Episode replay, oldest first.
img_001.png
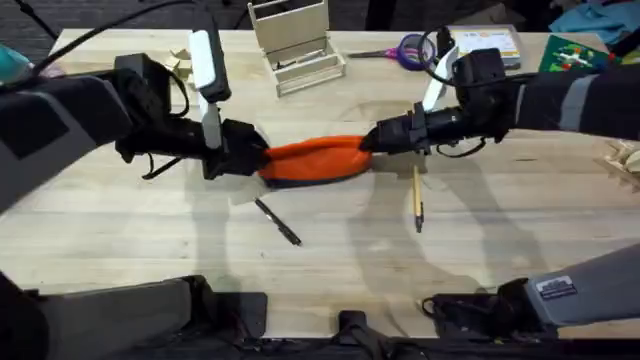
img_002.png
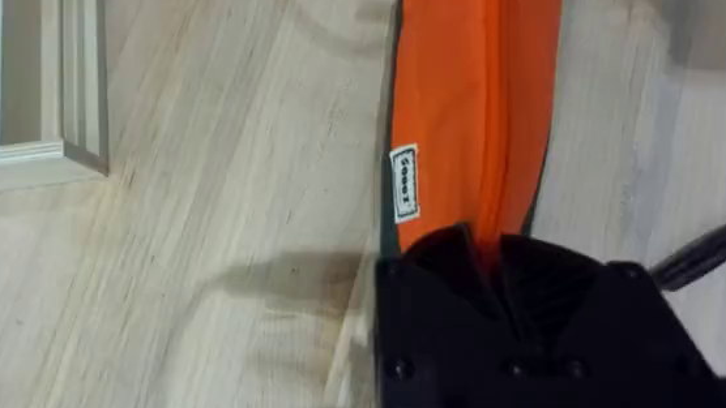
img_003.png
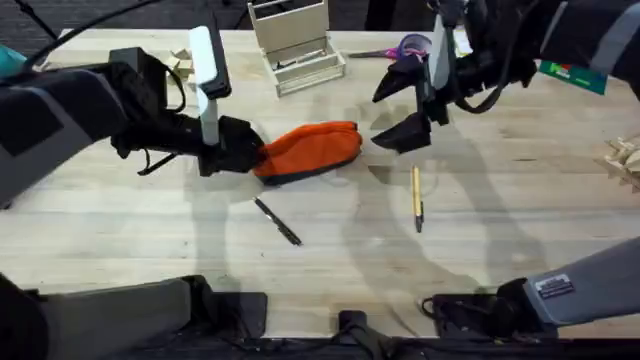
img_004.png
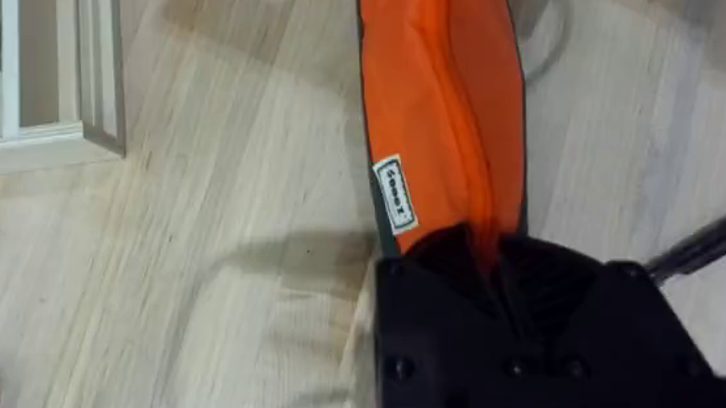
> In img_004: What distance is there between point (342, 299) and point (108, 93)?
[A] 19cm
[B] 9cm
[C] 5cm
A
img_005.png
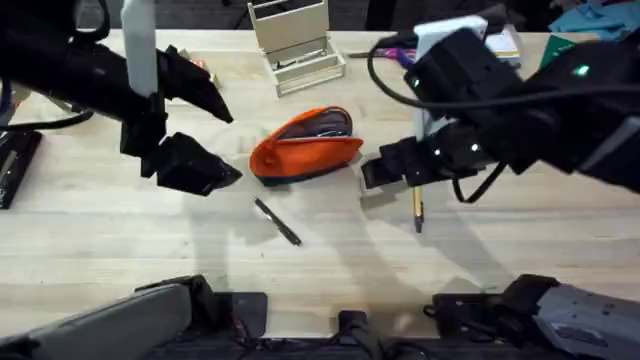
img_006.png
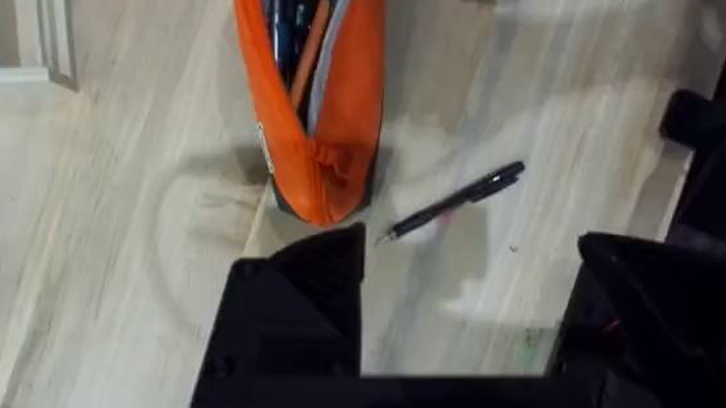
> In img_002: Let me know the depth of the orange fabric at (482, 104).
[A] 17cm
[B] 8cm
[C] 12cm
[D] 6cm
A
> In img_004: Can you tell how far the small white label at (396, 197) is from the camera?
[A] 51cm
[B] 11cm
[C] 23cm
C
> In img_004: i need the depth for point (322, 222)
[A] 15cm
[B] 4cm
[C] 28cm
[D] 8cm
C
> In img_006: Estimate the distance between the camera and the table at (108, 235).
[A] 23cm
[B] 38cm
B
